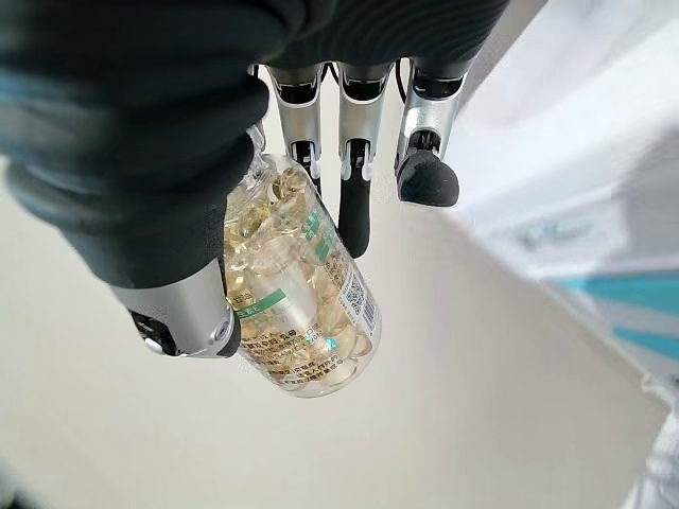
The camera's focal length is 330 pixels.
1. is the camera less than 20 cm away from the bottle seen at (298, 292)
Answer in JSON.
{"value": true}
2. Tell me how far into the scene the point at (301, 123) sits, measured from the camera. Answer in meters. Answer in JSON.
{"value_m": 0.115}
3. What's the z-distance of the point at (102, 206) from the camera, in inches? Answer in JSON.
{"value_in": 1.8}
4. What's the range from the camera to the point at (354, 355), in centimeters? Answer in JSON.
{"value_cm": 12.3}
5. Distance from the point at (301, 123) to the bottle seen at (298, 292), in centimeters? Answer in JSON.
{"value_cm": 5.9}
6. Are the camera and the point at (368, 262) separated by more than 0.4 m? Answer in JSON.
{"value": true}
